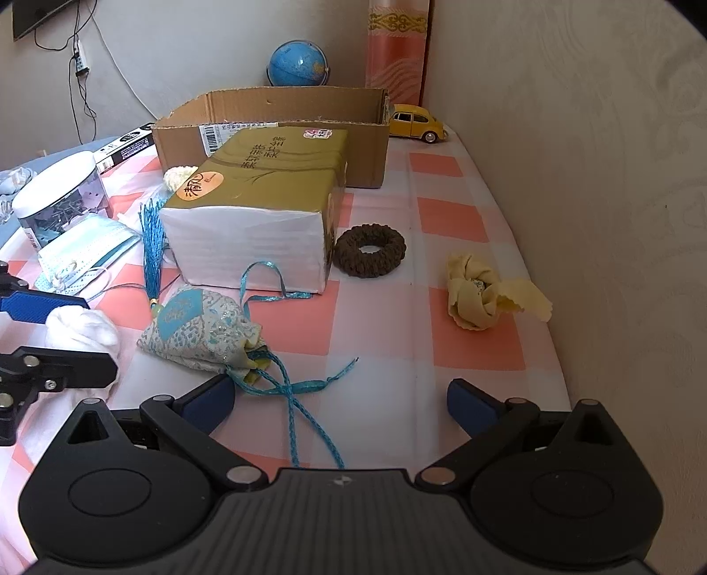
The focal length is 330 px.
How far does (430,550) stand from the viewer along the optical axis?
1.43 inches

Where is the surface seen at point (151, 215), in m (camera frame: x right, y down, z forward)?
(-0.142, -0.065, 0.210)

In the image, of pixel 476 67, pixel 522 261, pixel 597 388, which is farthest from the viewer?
pixel 476 67

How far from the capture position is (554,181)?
186mm

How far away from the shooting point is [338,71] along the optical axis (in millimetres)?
1009

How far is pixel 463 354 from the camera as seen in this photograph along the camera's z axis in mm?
167

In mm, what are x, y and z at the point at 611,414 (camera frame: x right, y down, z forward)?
(134, 55, 115)

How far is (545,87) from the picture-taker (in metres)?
0.179

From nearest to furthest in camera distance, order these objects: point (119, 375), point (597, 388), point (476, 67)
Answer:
point (597, 388), point (119, 375), point (476, 67)

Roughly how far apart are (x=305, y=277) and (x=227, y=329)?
0.182 ft

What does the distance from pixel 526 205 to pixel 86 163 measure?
38.1 centimetres

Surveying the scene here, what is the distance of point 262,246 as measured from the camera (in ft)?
0.555

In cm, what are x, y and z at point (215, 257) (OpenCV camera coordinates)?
(-7.3, -2.6, 17.9)

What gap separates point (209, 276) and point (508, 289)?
169 mm

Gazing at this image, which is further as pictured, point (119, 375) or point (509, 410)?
point (119, 375)

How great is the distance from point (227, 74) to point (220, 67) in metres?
0.044

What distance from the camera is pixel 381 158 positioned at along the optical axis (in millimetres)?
261

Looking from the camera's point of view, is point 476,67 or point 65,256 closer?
point 65,256

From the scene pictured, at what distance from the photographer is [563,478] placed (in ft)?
0.151

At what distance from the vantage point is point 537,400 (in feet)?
0.481

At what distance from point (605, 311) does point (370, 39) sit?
2.682ft

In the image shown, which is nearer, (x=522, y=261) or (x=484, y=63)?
(x=522, y=261)

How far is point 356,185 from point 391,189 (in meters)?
0.032
